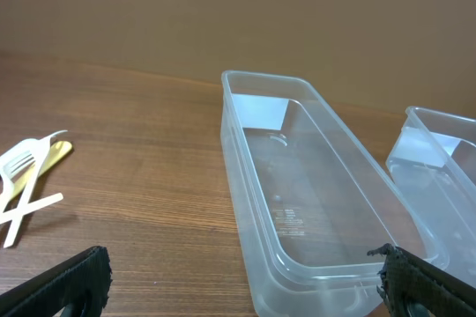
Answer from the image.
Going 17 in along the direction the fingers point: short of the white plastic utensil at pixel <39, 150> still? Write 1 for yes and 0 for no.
0
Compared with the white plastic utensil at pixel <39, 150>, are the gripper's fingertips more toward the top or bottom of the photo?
bottom
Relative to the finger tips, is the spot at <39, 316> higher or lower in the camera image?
lower
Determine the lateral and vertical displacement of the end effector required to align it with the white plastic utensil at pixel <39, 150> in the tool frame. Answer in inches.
9.5 in left and 2.4 in down
